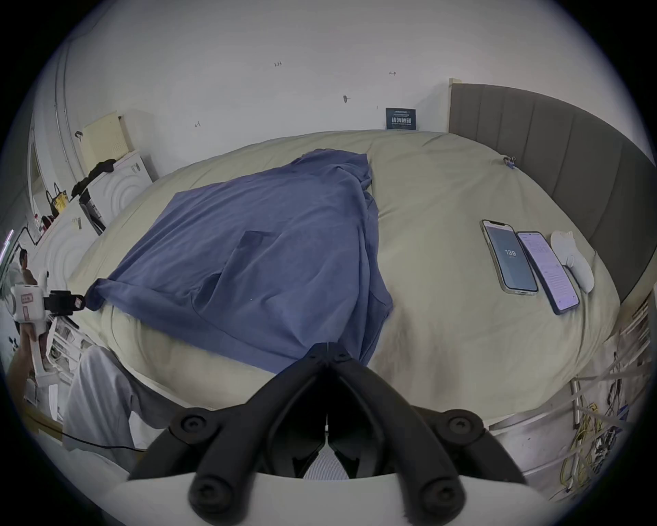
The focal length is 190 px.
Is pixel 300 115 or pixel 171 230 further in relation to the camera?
pixel 300 115

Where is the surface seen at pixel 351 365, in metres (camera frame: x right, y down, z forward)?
(0.011, 0.047, 0.082)

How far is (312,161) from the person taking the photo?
436mm

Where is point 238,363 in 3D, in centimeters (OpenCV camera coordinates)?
(-9.4, 10.4, 17.1)

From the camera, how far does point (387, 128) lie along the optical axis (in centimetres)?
91.7

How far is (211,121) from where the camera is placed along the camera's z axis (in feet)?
2.92

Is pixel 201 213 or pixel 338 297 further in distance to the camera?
pixel 201 213

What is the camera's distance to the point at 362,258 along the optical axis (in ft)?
0.75

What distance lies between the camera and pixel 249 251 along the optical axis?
0.26 meters

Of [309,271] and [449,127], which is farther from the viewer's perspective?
[449,127]

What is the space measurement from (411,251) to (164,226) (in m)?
0.55

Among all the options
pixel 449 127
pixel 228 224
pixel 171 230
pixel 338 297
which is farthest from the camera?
pixel 449 127

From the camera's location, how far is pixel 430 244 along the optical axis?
0.800 feet

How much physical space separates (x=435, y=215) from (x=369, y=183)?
149 mm

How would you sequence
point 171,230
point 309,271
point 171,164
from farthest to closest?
1. point 171,164
2. point 171,230
3. point 309,271

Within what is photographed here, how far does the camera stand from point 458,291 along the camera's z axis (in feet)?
0.63

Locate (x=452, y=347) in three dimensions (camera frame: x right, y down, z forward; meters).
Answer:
(0.122, 0.083, 0.155)

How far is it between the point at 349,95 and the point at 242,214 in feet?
3.24

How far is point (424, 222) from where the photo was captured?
274mm

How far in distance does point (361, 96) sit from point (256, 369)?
122.8 cm

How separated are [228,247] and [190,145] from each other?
54.48 inches

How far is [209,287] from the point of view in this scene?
0.22m

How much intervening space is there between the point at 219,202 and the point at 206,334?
313mm
